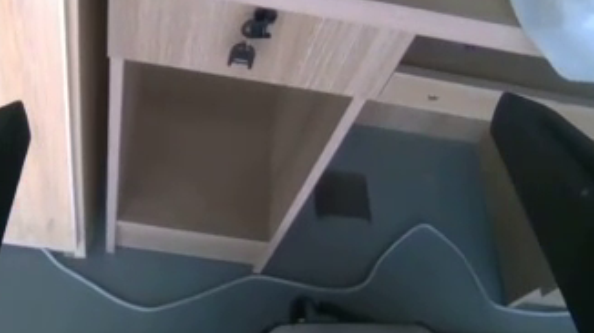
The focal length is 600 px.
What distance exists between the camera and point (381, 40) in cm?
58.7

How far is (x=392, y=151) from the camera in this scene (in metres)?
1.347

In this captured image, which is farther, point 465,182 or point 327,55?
point 465,182

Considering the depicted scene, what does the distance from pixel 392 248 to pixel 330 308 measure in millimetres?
189

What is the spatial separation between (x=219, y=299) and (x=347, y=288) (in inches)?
9.63

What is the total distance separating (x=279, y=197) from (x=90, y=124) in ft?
1.199

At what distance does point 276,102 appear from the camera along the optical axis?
3.722 ft

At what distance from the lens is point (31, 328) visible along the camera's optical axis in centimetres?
94.4

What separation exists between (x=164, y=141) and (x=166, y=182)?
3.46 inches

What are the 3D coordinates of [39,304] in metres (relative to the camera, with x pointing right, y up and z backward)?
(-0.443, -0.241, -0.966)

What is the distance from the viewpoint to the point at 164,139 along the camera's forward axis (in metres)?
1.062

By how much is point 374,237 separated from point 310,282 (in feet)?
0.565

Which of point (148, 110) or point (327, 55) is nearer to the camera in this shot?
point (327, 55)

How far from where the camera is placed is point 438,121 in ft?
4.454

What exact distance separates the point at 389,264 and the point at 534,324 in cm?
29.7

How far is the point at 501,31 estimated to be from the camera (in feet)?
1.854

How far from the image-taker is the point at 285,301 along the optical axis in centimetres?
109.9

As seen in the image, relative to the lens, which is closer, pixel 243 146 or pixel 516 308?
pixel 243 146

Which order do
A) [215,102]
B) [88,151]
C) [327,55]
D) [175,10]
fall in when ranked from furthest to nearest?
[215,102], [88,151], [327,55], [175,10]

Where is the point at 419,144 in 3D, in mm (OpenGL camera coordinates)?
(267, 48, -1377)

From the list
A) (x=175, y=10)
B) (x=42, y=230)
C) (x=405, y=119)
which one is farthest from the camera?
(x=405, y=119)

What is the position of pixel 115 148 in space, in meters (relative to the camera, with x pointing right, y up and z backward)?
(-0.243, 0.023, -0.763)

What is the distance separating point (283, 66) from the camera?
610 mm
